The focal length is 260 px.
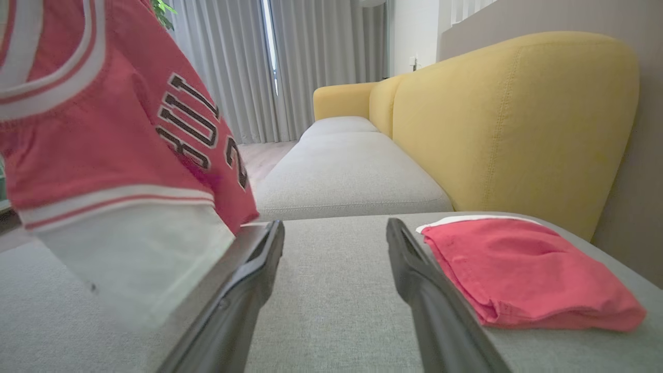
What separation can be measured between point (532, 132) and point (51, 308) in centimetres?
79.8

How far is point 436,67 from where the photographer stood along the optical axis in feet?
3.031

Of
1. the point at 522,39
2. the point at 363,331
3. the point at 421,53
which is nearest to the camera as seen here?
the point at 363,331

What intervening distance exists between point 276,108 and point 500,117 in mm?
3478

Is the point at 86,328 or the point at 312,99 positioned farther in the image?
the point at 312,99

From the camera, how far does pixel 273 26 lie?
319.5cm

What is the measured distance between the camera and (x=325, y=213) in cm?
61.6

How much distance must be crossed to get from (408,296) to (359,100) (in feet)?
9.245

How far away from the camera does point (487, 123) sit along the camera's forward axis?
0.528 m

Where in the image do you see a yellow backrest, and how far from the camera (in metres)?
(507,118), 0.496 metres

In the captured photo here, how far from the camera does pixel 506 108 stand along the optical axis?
493 mm

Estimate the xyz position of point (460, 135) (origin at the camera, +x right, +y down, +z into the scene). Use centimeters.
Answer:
(32.0, -17.6, 62.9)

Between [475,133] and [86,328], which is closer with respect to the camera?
[86,328]

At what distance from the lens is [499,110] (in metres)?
0.502

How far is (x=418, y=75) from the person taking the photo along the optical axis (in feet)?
3.633

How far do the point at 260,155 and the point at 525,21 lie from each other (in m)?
2.550

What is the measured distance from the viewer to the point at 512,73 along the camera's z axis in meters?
0.479

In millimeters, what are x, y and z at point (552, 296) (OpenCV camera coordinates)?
(200, 81, 224)
